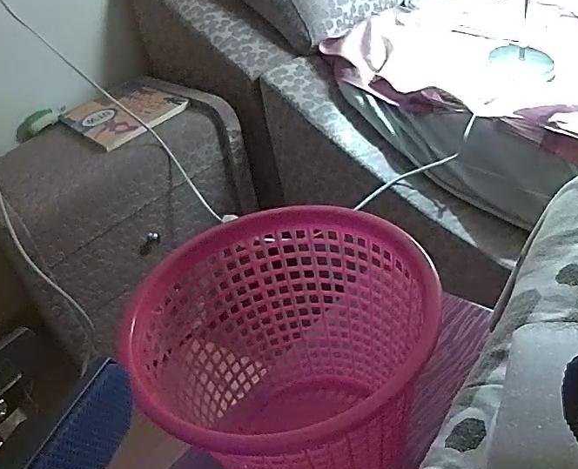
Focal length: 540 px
What distance is there between the spot at [334, 172] and the spot at [114, 187] (metres)? Digits only.
0.362
Compare the depth of the spot at [308, 384] and the spot at [334, 172]; which is closer to the camera?
spot at [308, 384]
How far are the spot at [326, 221] and the spot at [463, 172] from each other (metres)? Digits only.
0.435
Let me know the depth of the spot at [151, 150]. In metres, please. Digits only.
0.867
